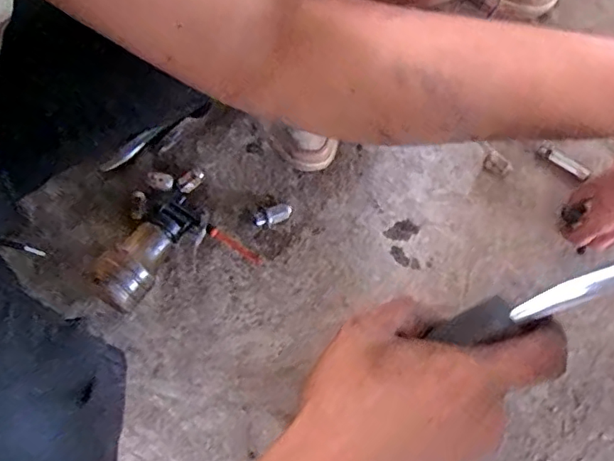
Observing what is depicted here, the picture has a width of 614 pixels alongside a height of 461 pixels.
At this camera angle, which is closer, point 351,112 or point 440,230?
point 351,112

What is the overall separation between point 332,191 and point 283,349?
0.211 m

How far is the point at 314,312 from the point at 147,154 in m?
0.300

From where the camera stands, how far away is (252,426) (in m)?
0.645

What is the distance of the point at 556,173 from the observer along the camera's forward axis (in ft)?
2.335

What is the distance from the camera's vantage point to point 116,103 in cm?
41.6

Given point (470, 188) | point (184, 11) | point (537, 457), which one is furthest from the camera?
point (470, 188)

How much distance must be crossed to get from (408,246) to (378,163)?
0.118m

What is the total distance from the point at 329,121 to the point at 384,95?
1.45 inches

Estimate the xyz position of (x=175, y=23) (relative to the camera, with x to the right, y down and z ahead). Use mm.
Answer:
(-73, -116, 311)

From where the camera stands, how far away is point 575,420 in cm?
64.6

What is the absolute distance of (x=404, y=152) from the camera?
731mm

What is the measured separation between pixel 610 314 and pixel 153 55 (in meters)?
0.606

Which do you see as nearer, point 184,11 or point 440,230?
point 184,11

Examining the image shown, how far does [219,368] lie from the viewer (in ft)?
2.159

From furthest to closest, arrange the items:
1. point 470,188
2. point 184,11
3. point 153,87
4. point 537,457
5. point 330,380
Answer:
point 470,188 > point 537,457 > point 153,87 > point 184,11 > point 330,380

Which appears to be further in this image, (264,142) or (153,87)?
(264,142)

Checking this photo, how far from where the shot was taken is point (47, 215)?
709mm

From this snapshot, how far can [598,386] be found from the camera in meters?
0.653

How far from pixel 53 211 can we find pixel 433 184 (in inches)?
19.29

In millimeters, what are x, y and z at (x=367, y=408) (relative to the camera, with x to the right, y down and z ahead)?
(25, 73, 229)

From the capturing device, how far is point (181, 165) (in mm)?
728

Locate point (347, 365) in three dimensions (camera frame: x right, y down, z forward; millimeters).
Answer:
(18, 59, 244)
